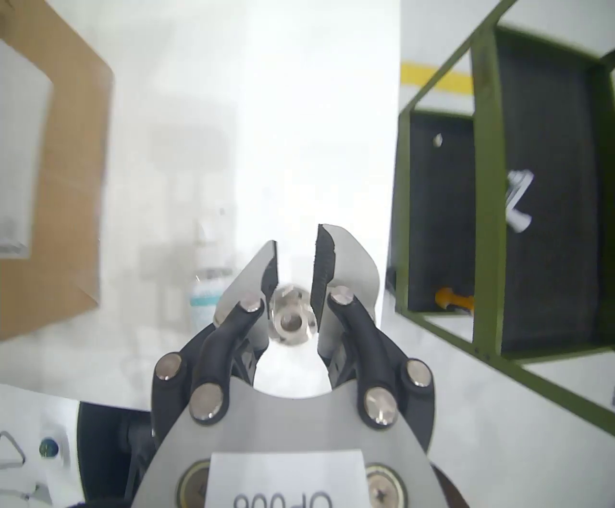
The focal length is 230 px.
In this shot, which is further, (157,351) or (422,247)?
(422,247)

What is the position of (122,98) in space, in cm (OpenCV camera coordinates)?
(-17.0, -14.4, 21.2)

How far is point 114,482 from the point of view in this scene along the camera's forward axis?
1.655 ft

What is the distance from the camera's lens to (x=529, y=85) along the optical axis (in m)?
0.422

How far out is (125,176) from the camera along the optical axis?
0.215 m

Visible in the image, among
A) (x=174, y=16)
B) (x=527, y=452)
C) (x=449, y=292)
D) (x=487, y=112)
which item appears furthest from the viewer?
(x=527, y=452)

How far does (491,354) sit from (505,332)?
6.9 centimetres

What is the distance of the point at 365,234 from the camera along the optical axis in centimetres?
22.6

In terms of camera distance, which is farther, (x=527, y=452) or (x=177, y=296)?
(x=527, y=452)

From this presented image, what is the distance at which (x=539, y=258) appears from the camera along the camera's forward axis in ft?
1.422

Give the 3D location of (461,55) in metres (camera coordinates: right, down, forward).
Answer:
(0.358, -0.420, 0.460)

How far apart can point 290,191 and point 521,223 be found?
1.549 ft

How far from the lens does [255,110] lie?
22.0cm

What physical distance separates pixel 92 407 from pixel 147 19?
2.419 ft

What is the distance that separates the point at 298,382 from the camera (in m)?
0.223

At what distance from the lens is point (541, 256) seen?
0.434 meters

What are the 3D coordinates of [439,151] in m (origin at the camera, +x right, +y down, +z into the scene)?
(0.456, -0.309, 0.721)

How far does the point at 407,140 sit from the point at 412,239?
0.313m

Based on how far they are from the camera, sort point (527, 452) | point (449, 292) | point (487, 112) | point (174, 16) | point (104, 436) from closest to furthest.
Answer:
point (174, 16) → point (487, 112) → point (104, 436) → point (449, 292) → point (527, 452)

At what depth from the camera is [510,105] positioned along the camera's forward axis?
16.58 inches

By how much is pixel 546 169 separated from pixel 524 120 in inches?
4.27

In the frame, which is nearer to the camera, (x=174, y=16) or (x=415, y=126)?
(x=174, y=16)

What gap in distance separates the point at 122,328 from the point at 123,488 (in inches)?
25.83
